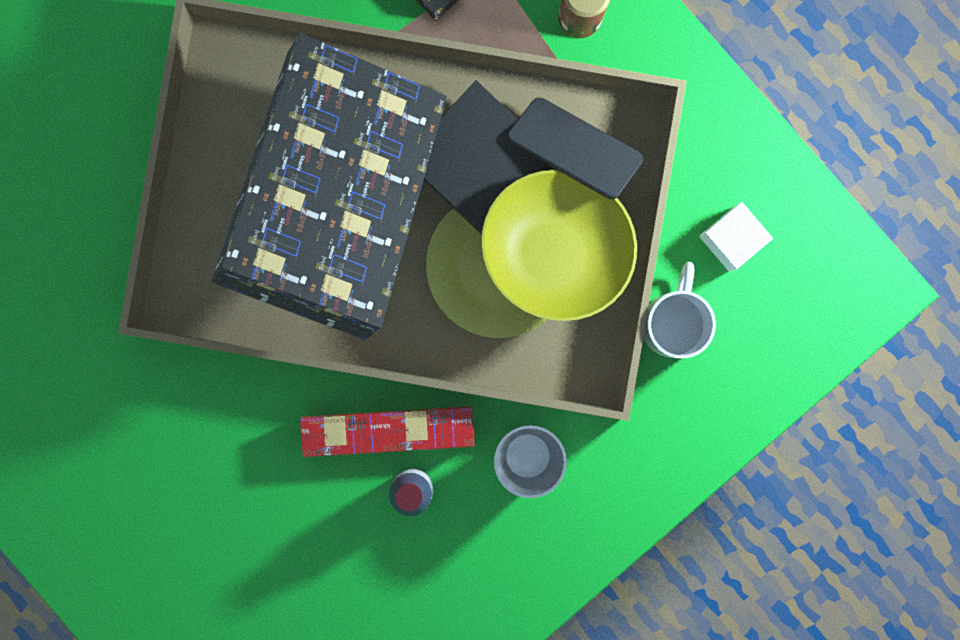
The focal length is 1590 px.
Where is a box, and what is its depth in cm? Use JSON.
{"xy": [387, 431], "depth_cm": 186.7}
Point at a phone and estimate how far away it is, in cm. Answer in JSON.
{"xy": [575, 148], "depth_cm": 184.5}
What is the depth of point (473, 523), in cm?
190.7
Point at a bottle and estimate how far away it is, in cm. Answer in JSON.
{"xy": [411, 492], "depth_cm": 180.1}
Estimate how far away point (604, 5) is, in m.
1.784
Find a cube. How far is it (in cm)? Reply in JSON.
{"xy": [735, 237], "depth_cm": 185.7}
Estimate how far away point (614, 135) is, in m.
1.912
